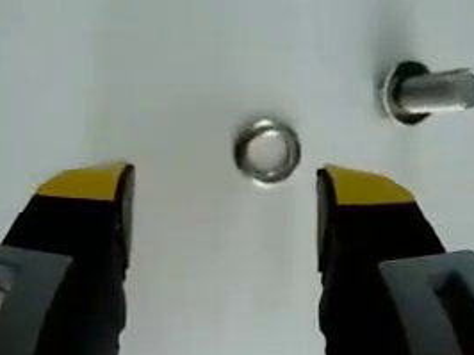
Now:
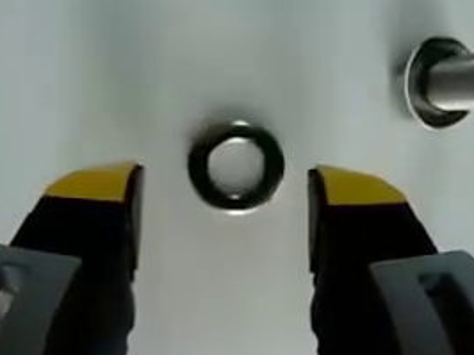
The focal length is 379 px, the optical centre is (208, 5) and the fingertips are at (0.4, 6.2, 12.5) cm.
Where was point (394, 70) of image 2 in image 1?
[376, 83]
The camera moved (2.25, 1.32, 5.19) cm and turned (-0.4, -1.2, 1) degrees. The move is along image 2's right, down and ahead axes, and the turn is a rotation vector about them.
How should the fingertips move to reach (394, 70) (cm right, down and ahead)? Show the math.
Match in image 1: (376, 83)
Lens distortion: too large to triangulate
Depth ~ 13.5 cm
Right of the camera ~ 7.3 cm
Down from the camera ~ 2.5 cm
Offset = (right, down, depth) - fingertips = (7.3, 2.5, 13.5) - (0.4, 6.2, 12.5) = (6.9, -3.7, 1.0) cm
Would the fingertips close on that exact spot? no
